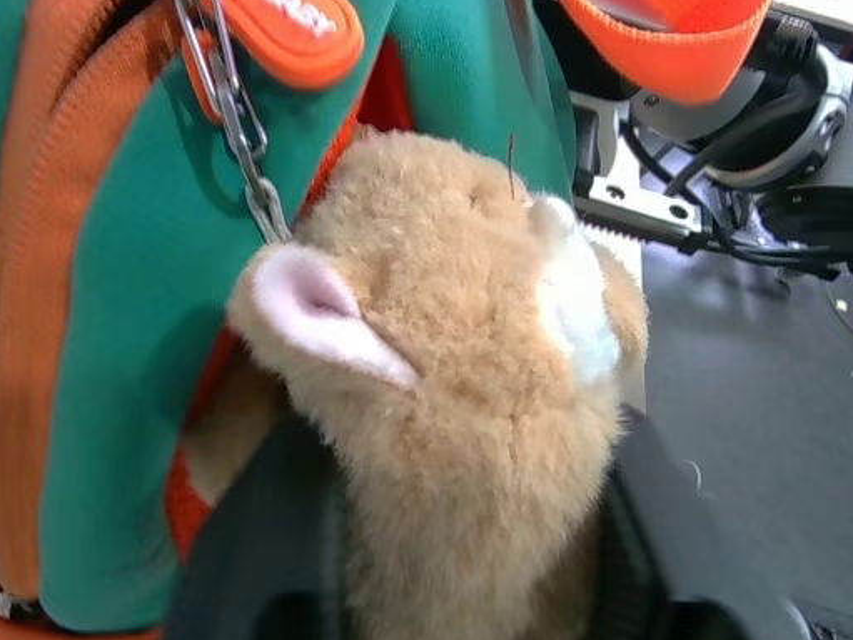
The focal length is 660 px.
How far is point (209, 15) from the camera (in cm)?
7.6
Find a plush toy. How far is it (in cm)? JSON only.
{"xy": [449, 502], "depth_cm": 6.3}
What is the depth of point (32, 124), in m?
0.083
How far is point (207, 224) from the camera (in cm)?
8.3
